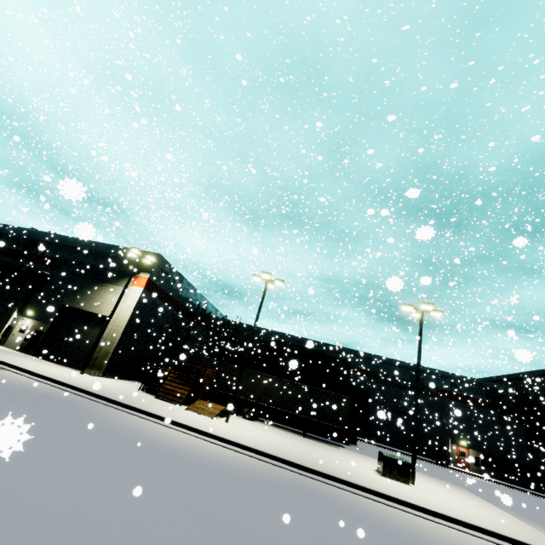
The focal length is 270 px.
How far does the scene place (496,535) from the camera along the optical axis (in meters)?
9.91

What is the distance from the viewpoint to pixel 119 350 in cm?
2220

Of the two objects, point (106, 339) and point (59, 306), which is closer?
point (106, 339)

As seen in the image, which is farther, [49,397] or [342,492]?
[49,397]

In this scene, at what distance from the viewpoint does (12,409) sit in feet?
29.3

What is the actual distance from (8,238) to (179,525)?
118ft

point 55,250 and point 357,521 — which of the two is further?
point 55,250

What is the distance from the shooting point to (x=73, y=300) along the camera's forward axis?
955 inches

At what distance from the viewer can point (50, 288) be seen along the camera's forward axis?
82.5 feet

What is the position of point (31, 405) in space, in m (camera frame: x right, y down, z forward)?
(-8.75, 4.83, 9.88)

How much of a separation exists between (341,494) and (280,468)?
96.6 inches

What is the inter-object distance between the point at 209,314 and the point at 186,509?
32.7 metres

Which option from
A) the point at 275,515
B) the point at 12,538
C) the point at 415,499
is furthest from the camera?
the point at 415,499

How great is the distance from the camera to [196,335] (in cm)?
3531

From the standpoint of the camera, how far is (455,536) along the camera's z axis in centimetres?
916

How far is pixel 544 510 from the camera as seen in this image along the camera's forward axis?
68.2 ft

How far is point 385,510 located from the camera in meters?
9.69

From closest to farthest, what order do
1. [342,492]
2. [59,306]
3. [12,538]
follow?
[12,538] → [342,492] → [59,306]

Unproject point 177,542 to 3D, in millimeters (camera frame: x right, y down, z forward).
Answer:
(-1628, 4635, 4672)

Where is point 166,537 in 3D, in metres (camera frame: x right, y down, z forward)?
(-1.83, 4.59, 4.71)

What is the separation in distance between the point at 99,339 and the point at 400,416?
3667 centimetres

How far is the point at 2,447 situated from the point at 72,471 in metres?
7.85

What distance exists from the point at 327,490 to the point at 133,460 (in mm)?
7019
